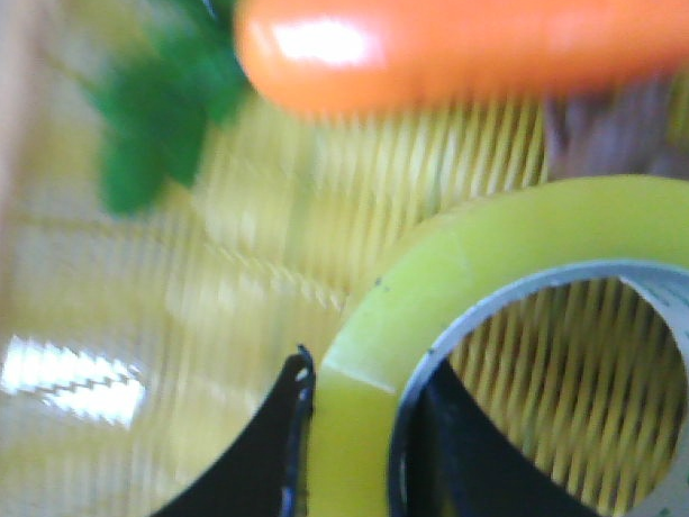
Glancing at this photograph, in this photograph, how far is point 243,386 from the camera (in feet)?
0.666

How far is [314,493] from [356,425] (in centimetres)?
1.6

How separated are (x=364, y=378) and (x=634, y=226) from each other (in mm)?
46

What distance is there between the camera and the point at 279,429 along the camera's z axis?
0.078 metres

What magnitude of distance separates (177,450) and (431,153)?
0.469 feet

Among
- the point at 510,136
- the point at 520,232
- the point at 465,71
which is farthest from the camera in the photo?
the point at 510,136

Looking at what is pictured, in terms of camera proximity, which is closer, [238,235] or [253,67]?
[253,67]

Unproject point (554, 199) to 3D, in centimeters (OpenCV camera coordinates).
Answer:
(3.1, -0.9, 8.2)

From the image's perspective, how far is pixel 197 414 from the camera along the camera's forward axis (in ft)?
0.667

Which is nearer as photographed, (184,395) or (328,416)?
(328,416)

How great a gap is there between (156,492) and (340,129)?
14.8 centimetres

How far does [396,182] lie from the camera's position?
0.204 metres

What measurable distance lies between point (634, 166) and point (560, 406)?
0.282ft

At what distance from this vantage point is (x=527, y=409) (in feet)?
0.651

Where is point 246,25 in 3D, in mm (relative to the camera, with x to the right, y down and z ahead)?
(-31, -73, 172)

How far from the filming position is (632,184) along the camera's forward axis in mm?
82

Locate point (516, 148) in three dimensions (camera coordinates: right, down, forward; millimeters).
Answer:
(63, -40, 200)

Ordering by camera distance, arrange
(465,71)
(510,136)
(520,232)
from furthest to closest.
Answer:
(510,136)
(465,71)
(520,232)

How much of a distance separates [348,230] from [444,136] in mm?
50

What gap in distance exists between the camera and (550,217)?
0.267ft

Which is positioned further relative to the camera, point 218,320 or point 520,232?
point 218,320

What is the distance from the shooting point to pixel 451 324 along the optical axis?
83 mm

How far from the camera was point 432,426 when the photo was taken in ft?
0.250
